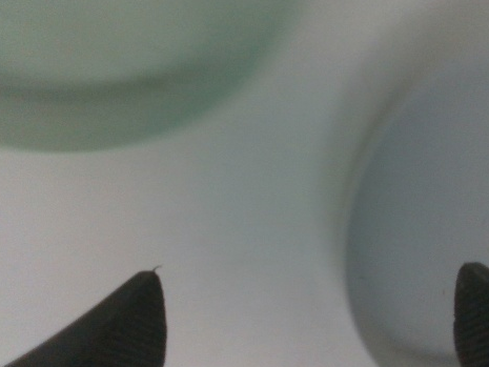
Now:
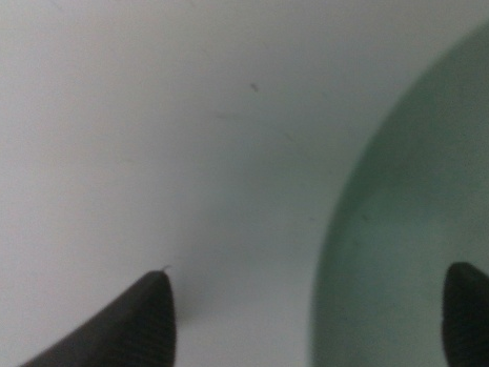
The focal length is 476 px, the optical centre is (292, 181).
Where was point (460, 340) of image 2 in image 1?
on the gripper
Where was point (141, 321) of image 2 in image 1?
on the gripper
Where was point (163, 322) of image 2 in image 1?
on the gripper
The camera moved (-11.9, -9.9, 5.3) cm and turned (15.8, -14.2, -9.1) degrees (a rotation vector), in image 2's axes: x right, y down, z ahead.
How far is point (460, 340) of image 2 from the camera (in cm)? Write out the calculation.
Match in image 1: it moves with the camera, so can't triangulate
Depth: about 10.9 cm
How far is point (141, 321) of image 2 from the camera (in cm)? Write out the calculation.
Match in image 1: it moves with the camera, so can't triangulate
Depth: about 9.6 cm
